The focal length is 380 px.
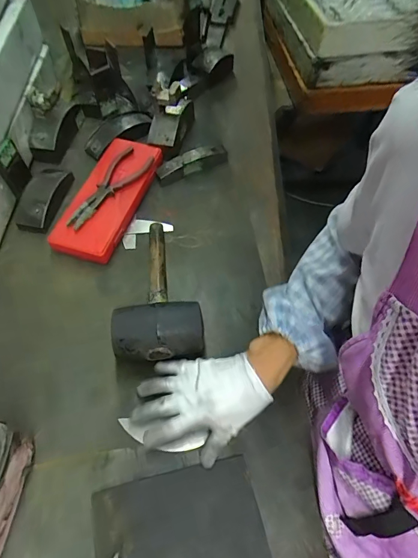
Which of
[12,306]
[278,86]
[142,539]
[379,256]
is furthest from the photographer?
[278,86]

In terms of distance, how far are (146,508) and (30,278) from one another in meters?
0.363

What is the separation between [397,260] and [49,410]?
457mm

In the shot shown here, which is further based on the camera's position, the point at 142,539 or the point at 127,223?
the point at 127,223

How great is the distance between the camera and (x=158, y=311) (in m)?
0.486

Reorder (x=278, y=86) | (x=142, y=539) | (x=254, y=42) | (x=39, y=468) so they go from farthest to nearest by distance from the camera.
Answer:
(x=278, y=86), (x=254, y=42), (x=39, y=468), (x=142, y=539)

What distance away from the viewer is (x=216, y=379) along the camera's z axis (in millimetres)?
435

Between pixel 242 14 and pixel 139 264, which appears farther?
pixel 242 14

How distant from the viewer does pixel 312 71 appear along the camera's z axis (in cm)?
110.4

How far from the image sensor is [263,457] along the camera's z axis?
45.9cm

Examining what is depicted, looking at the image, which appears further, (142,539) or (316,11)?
(316,11)

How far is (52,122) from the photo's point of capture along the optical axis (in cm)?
70.3

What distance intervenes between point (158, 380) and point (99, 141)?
49.1 cm

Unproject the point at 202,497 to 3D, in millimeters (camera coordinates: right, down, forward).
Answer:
(-7, 249, 432)

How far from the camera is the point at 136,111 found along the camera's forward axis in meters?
0.769

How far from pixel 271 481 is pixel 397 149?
0.382 metres

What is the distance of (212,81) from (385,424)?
0.797 m

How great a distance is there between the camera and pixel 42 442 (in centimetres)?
49.0

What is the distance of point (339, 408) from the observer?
0.432 m

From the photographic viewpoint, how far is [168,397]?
45.6 centimetres

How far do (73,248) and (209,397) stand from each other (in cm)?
32.0

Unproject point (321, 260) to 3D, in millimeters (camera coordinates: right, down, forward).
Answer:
(137, -22, 463)

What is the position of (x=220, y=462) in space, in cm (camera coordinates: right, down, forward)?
(1.3, 21.8, 45.1)
